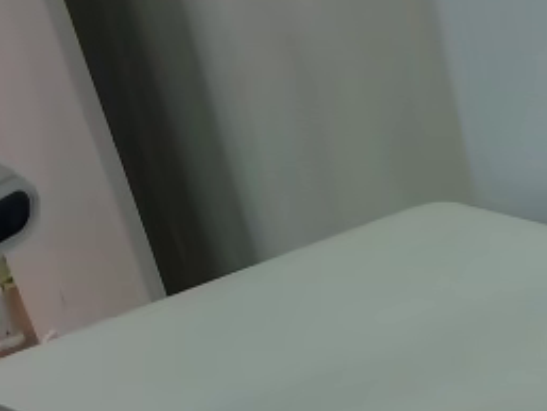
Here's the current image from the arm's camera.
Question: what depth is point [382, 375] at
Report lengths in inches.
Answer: Roughly 27.1 inches from the viewpoint.

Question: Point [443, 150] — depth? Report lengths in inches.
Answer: The camera is 51.6 inches from point [443, 150].

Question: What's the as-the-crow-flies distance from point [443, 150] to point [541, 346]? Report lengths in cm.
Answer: It's about 65.0 centimetres.

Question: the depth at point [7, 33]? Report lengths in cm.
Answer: Looks like 199.7 centimetres.

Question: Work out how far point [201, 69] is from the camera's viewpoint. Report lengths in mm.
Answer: Its depth is about 1809 millimetres.

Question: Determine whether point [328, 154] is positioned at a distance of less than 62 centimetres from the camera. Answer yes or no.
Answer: No

